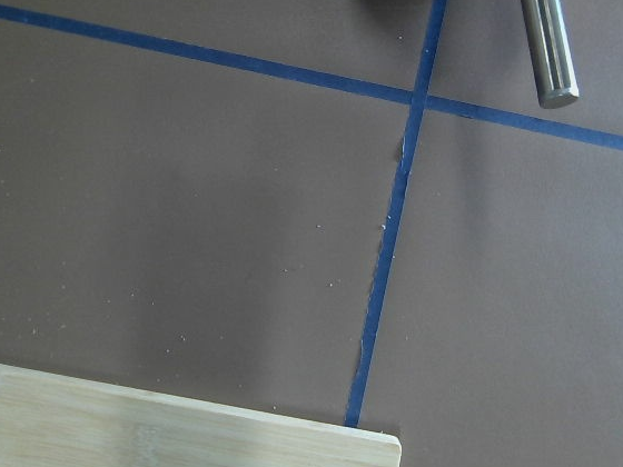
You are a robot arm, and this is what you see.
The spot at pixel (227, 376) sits 37 cm from the camera.
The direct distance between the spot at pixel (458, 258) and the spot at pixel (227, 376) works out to 19 cm.
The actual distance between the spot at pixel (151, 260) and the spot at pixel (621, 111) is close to 36 cm.
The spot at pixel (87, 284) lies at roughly 37 cm from the camera.
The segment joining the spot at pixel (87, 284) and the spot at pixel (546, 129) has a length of 35 cm.
